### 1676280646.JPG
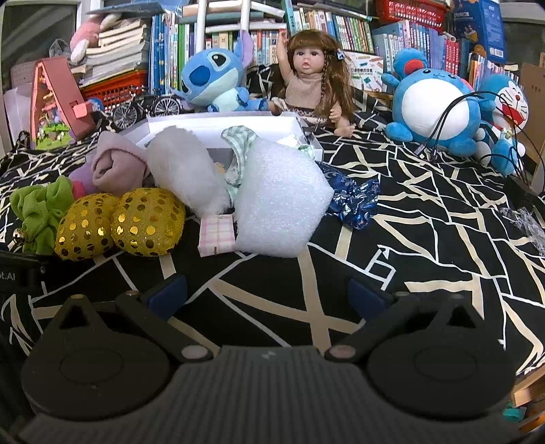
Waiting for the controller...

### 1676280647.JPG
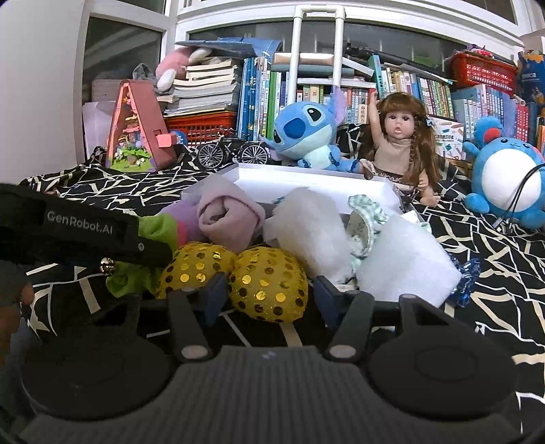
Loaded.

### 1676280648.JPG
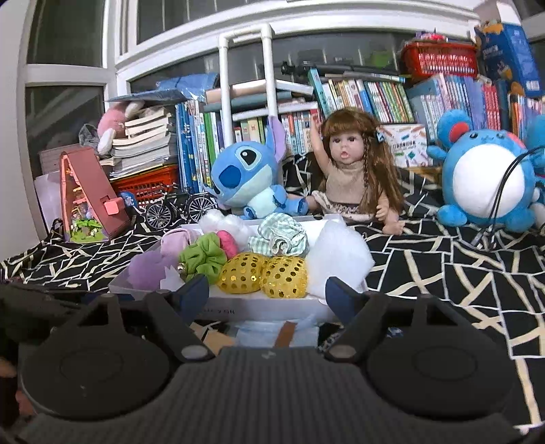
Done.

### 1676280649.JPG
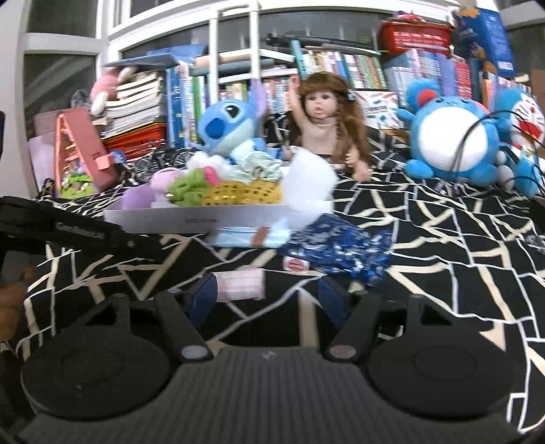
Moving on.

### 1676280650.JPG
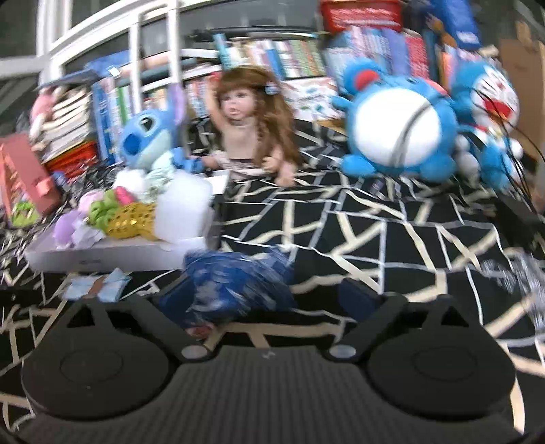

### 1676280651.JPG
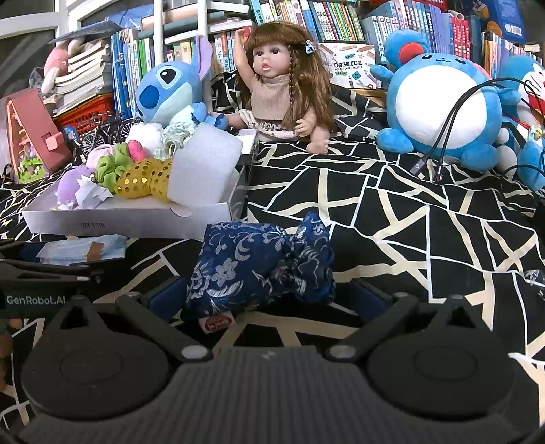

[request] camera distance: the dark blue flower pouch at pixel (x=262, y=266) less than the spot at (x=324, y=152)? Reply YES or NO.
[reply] YES
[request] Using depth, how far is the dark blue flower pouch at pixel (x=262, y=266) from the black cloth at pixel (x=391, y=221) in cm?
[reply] about 14.2 centimetres
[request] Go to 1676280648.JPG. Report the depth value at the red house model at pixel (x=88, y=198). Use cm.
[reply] about 50.5 centimetres
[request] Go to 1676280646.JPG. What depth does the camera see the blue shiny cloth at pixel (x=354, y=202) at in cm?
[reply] about 20.4 centimetres
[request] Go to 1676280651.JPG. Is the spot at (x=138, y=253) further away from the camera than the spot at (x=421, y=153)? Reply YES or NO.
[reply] NO
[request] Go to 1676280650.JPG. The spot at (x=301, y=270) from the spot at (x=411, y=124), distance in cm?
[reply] about 27.8 centimetres
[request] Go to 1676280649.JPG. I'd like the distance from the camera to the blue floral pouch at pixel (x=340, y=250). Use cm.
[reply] about 19.5 centimetres
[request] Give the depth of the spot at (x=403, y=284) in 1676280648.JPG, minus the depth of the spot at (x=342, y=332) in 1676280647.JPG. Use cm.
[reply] 19.4 centimetres
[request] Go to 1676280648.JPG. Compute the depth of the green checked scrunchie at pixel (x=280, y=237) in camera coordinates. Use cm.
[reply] about 30.5 centimetres
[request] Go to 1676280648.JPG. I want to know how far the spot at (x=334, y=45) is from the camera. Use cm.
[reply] about 68.8 centimetres
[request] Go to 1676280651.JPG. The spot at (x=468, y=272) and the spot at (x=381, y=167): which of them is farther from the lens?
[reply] the spot at (x=381, y=167)
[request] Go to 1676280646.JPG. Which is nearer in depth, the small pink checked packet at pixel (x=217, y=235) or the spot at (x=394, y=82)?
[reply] the small pink checked packet at pixel (x=217, y=235)
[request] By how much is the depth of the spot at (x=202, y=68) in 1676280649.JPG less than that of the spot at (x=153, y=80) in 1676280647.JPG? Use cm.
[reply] 15.5 centimetres
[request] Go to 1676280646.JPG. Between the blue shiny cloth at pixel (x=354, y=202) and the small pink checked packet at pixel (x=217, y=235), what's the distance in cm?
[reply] about 11.5 centimetres
